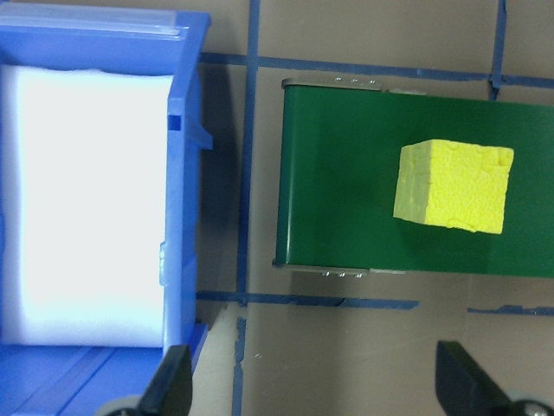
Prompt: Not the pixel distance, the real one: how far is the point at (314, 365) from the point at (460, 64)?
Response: 33.6 centimeters

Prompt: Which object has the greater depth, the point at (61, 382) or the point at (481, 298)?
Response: the point at (481, 298)

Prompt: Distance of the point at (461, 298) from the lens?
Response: 41.3 centimeters

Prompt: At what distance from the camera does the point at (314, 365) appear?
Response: 41.6 centimeters

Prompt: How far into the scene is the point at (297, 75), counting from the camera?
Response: 39.1 centimeters

